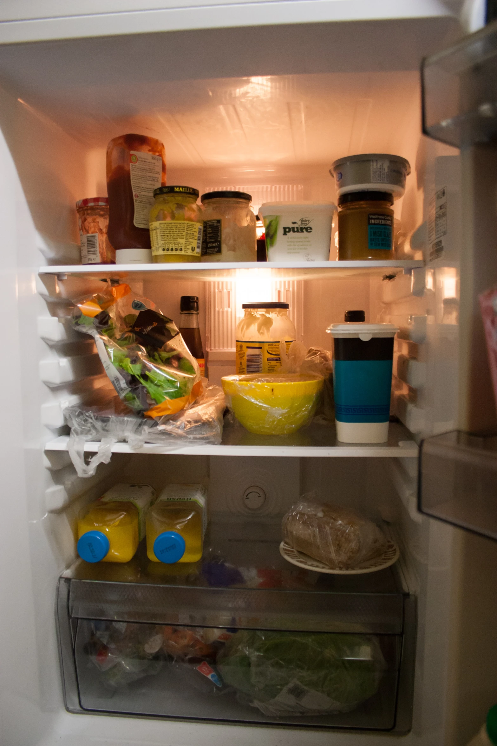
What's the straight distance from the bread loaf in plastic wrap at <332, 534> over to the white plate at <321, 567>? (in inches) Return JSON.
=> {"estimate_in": 1.9}
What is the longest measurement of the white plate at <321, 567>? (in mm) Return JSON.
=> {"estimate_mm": 164}
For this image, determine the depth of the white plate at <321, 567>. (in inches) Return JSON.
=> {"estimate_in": 32.9}
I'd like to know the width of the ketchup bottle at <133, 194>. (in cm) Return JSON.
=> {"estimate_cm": 8.4}
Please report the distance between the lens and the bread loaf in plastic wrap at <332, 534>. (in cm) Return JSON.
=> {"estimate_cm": 84.6}
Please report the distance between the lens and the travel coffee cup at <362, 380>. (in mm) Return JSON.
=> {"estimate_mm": 811}
